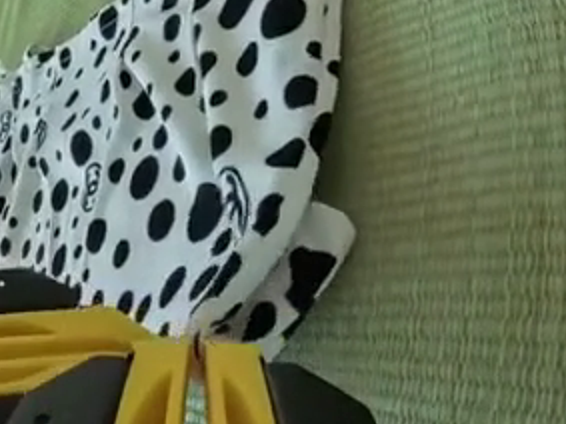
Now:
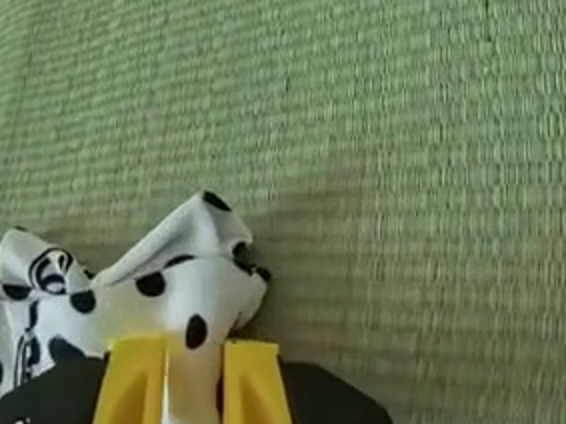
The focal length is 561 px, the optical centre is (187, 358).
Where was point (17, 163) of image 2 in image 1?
out of view
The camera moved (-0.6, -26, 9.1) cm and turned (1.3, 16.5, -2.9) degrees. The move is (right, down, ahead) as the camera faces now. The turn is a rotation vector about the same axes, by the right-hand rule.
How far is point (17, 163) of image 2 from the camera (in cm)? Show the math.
In image 1: out of view, so can't triangulate
Estimated depth ≈ 29.2 cm
